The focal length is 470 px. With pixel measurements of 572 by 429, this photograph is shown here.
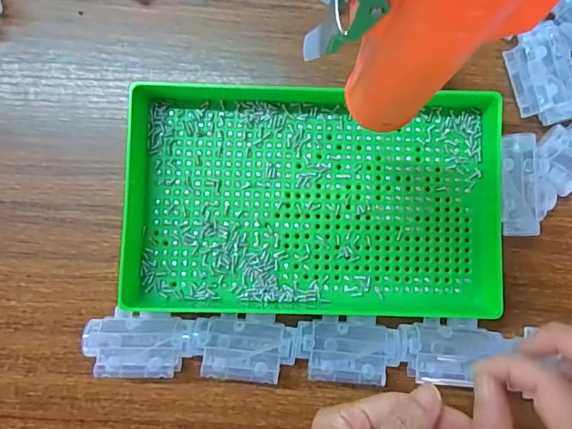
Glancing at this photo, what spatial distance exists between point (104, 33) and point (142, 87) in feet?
0.226

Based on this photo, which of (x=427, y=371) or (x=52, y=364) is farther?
(x=52, y=364)

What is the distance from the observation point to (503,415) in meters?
0.241

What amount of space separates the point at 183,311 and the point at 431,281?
0.173 m

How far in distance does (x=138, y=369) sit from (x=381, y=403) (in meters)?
0.159

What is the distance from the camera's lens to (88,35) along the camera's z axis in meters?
0.348

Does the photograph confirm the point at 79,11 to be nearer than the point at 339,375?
No

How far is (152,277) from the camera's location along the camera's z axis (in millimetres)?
330

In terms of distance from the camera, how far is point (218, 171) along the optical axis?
332 millimetres

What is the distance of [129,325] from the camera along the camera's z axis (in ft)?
1.070

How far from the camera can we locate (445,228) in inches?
12.78

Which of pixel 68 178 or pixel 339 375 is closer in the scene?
pixel 339 375

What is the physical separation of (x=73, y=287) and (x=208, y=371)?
0.386 ft

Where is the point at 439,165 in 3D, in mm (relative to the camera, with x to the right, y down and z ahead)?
(110, -35, 325)

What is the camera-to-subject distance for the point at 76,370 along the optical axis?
34.3 cm

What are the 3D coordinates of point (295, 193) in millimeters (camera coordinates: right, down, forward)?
(7, -15, 328)

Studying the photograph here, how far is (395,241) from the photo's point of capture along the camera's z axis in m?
0.325

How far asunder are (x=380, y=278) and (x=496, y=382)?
0.101m

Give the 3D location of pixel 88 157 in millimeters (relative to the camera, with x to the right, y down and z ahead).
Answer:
(-141, -41, 345)

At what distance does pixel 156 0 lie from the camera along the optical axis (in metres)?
0.350

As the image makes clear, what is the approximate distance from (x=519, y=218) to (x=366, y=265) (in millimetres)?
109
